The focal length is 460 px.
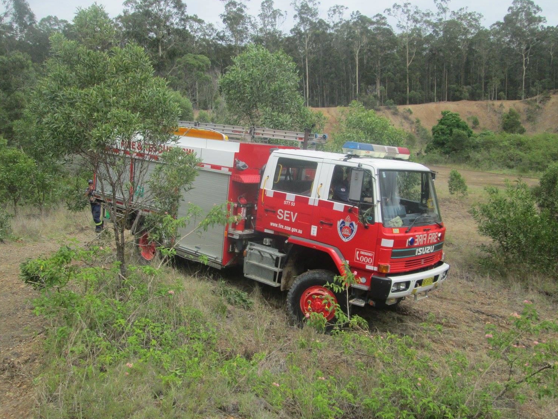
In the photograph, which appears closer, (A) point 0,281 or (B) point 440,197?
(A) point 0,281

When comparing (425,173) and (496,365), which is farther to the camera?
(425,173)

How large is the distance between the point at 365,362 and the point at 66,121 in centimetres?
426

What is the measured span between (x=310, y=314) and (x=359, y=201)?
1599mm

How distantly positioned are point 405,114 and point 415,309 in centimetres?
4941

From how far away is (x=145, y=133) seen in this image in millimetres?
5881

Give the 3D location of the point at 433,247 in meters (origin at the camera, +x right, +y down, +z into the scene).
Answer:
(2.10, 0.51, 6.28)

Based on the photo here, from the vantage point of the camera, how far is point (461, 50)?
57642 mm

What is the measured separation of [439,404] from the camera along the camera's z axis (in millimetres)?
3572

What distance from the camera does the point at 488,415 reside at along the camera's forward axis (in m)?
3.71

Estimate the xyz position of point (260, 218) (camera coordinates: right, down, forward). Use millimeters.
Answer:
(-294, 137, 7072)

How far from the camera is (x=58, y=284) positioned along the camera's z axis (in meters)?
4.63

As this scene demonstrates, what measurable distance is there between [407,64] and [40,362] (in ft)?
197

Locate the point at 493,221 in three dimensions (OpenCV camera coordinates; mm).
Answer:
(4314, 247, 9307)

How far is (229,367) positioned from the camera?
4.03 m

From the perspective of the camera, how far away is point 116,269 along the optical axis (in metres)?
5.37

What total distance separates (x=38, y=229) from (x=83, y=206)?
398 centimetres

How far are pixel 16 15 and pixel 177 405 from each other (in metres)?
55.3

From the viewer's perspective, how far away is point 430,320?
16.2ft

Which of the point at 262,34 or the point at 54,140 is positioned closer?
the point at 54,140

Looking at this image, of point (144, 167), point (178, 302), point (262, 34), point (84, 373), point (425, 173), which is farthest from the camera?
point (262, 34)

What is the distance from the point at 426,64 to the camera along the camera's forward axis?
6081 cm

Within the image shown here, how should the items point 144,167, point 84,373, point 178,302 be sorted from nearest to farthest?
point 84,373 < point 178,302 < point 144,167
